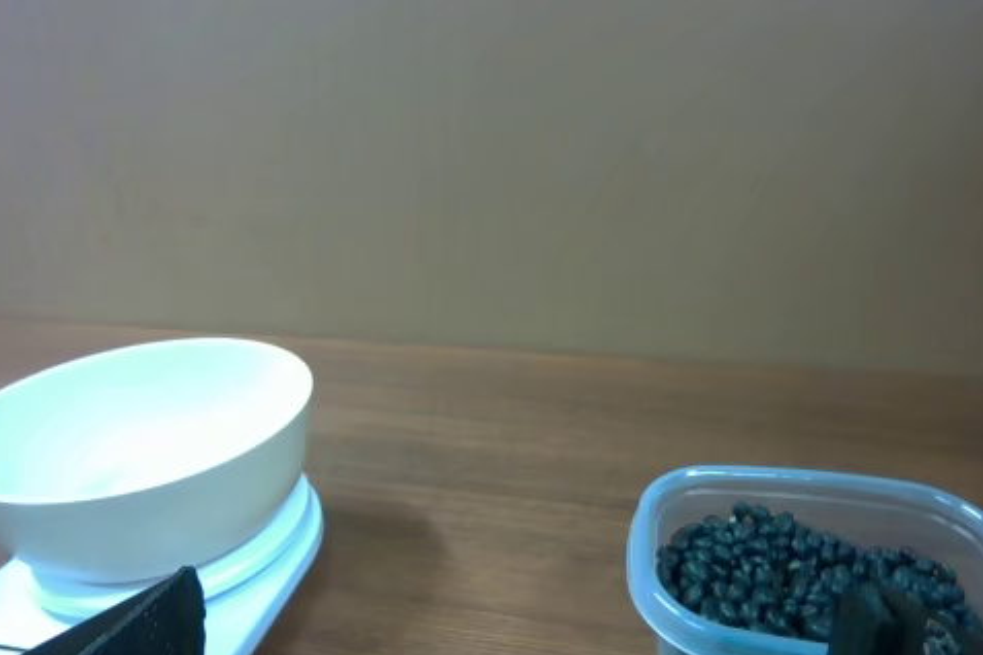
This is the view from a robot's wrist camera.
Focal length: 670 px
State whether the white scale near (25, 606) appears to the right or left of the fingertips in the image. Left
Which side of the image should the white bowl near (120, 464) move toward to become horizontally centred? Right
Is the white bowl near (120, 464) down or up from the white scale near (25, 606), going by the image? Up
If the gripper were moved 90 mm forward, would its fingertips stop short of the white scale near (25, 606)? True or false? True
